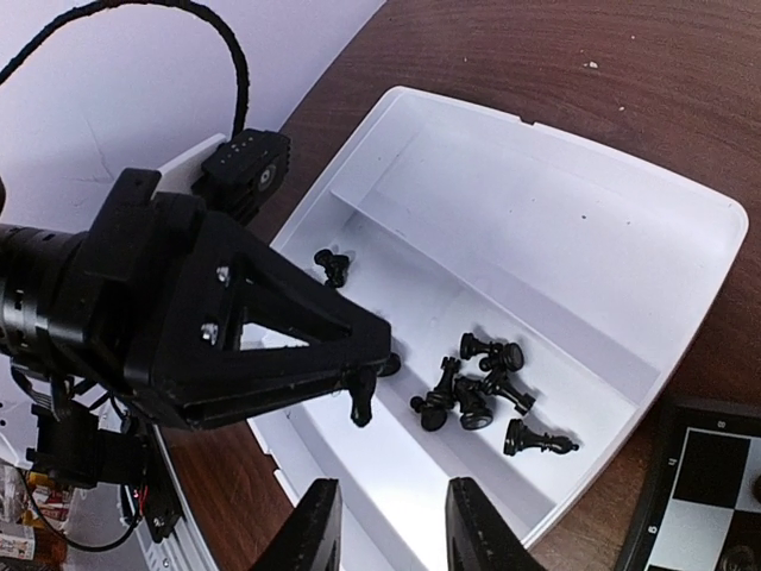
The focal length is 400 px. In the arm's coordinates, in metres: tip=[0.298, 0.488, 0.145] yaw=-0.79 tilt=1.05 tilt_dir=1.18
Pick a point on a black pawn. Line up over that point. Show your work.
Black pawn: at (519, 439)
Where the gripper would land: (529, 484)
Gap right in the picture ≈ 0.001 m
Gap up in the picture ≈ 0.023 m
Picture right, in the arm's axes = (cos(yaw), sin(yaw)) = (cos(-0.79), sin(-0.79)) = (0.704, -0.710)
Picture up, in the arm's axes = (-sin(yaw), cos(yaw)) = (0.710, 0.704)
Move = gap right × picture right + gap up × picture up = 0.001 × (0.704, -0.710) + 0.023 × (0.710, 0.704) = (0.017, 0.015) m
New position = tip + move = (0.298, 0.488) + (0.017, 0.015) = (0.315, 0.503) m
Distance to move = √(0.017² + 0.015²) = 0.023 m
Already lined up (within 0.02 m)? 0.023 ≥ 0.02, so no
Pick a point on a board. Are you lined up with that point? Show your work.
Board: at (696, 522)
Where the gripper would land: (529, 484)
Gap right in the picture ≈ 0.081 m
Gap up in the picture ≈ -0.033 m
Picture right, in the arm's axes = (cos(yaw), sin(yaw)) = (cos(-0.79), sin(-0.79)) = (0.704, -0.710)
Picture up, in the arm's axes = (-sin(yaw), cos(yaw)) = (0.710, 0.704)
Move = gap right × picture right + gap up × picture up = 0.081 × (0.704, -0.710) + (-0.033) × (0.710, 0.704) = (0.034, -0.081) m
New position = tip + move = (0.298, 0.488) + (0.034, -0.081) = (0.332, 0.407) m
Distance to move = √(0.034² + (-0.081)²) = 0.088 m
Lined up (within 0.02 m)? 0.088 ≥ 0.02, so no
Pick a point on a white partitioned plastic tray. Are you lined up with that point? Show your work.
White partitioned plastic tray: at (497, 226)
Where the gripper would land: (529, 484)
Gap right in the picture ≈ 0.004 m
Gap up in the picture ≈ 0.156 m
Picture right, in the arm's axes = (cos(yaw), sin(yaw)) = (cos(-0.79), sin(-0.79)) = (0.704, -0.710)
Picture up, in the arm's axes = (-sin(yaw), cos(yaw)) = (0.710, 0.704)
Move = gap right × picture right + gap up × picture up = 0.004 × (0.704, -0.710) + 0.156 × (0.710, 0.704) = (0.114, 0.107) m
New position = tip + move = (0.298, 0.488) + (0.114, 0.107) = (0.412, 0.595) m
Distance to move = √(0.114² + 0.107²) = 0.156 m
Lined up (within 0.02 m)? 0.156 ≥ 0.02, so no
